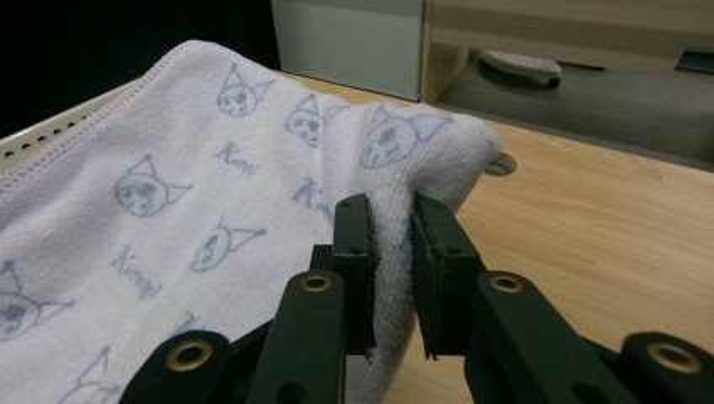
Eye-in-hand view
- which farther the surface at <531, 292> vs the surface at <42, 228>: The surface at <42, 228>.
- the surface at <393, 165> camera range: 4.1 in.
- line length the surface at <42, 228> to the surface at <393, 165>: 4.8 in.
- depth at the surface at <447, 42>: 54.4 in.
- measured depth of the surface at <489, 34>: 50.8 in.
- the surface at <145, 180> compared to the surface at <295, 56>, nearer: The surface at <145, 180>.
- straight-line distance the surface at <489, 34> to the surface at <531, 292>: 56.6 in.
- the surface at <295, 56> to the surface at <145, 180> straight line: 67.3 in.
